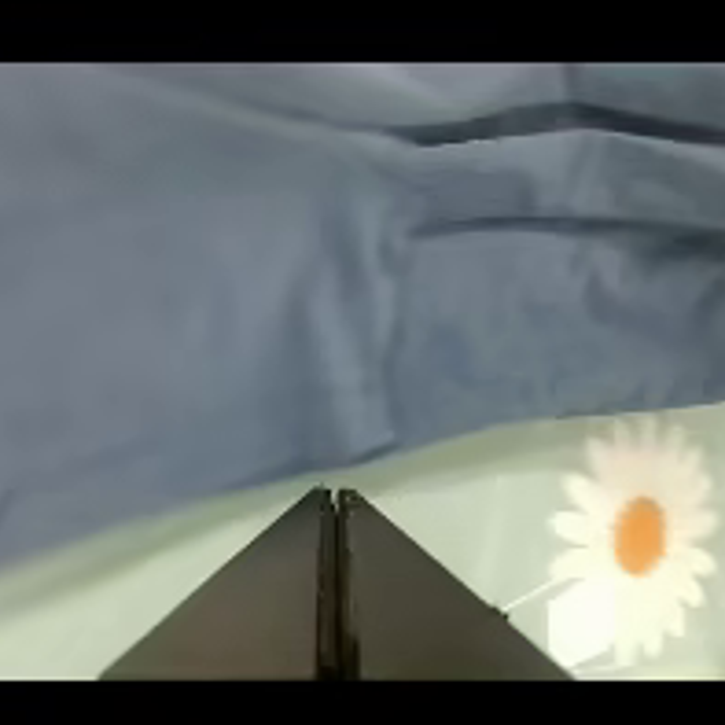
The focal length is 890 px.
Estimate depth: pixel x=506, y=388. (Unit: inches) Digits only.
15

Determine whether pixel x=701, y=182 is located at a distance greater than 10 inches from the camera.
yes

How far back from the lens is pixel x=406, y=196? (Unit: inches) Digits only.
14

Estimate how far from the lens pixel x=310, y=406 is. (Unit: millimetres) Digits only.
334

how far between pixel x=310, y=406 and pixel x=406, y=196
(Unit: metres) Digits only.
0.09

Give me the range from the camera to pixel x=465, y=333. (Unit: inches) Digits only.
15

